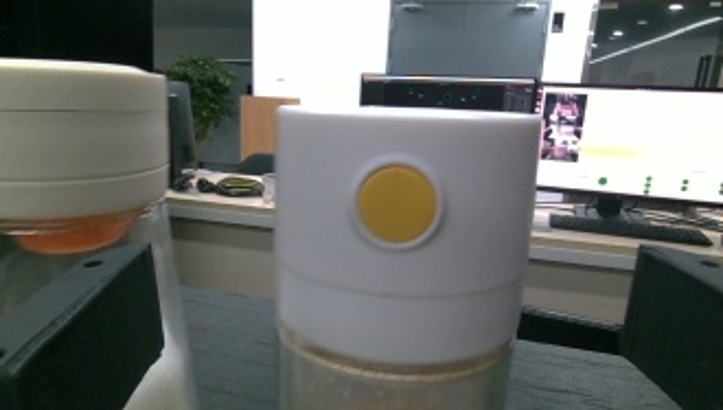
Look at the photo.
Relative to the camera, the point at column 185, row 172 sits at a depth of 196.8 cm.
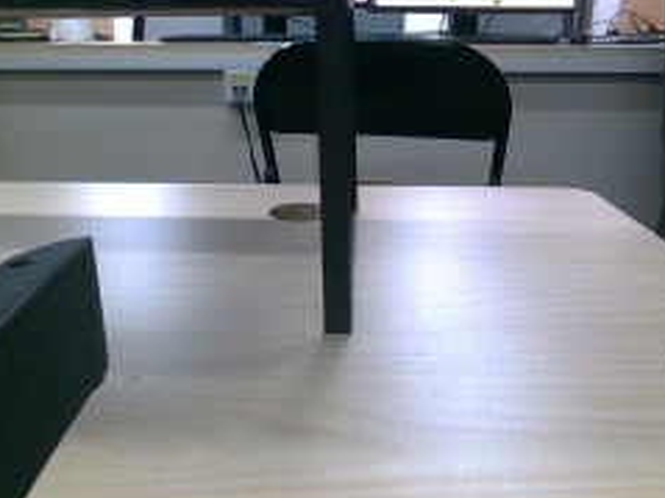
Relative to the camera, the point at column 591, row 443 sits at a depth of 20.9 cm.
